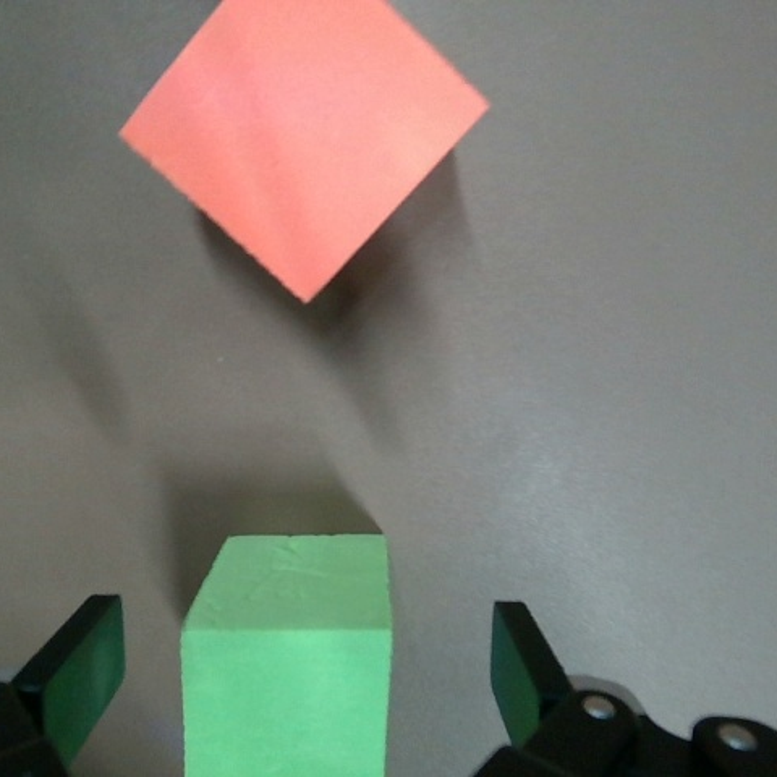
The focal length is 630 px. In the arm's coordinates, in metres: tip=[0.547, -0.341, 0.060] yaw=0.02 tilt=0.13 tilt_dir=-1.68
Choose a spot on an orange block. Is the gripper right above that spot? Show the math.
Orange block: pixel (306, 140)
Going straight down, the gripper lands at: (313, 594)
Offset right in the picture ≈ 0.003 m
Offset up in the picture ≈ 0.122 m
Picture right, in the arm's axes = (cos(yaw), sin(yaw)) = (cos(0.02), sin(0.02)) = (1.000, 0.020)
Picture up, in the arm's axes = (-sin(yaw), cos(yaw)) = (-0.020, 1.000)
Move = offset right * picture right + offset up * picture up = 0.003 * (1.000, 0.020) + 0.122 * (-0.020, 1.000) = (0.001, 0.122) m
New position = tip + move = (0.547, -0.341) + (0.001, 0.122) = (0.548, -0.219) m
Distance to move = sqrt(0.001^2 + 0.122^2) = 0.122 m
Lined up (within 0.02 m)? 0.122 >= 0.02, so no
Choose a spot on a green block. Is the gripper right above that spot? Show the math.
Green block: pixel (290, 649)
Going straight down, the gripper lands at: (313, 594)
Offset right in the picture ≈ -0.006 m
Offset up in the picture ≈ -0.009 m
Picture right, in the arm's axes = (cos(yaw), sin(yaw)) = (cos(0.02), sin(0.02)) = (1.000, 0.020)
Picture up, in the arm's axes = (-sin(yaw), cos(yaw)) = (-0.020, 1.000)
Move = offset right * picture right + offset up * picture up = -0.006 * (1.000, 0.020) + (-0.009) * (-0.020, 1.000) = (-0.006, -0.009) m
New position = tip + move = (0.547, -0.341) + (-0.006, -0.009) = (0.541, -0.350) m
Distance to move = sqrt((-0.006)^2 + (-0.009)^2) = 0.011 m
Lined up (within 0.02 m)? 0.011 < 0.02, so yes
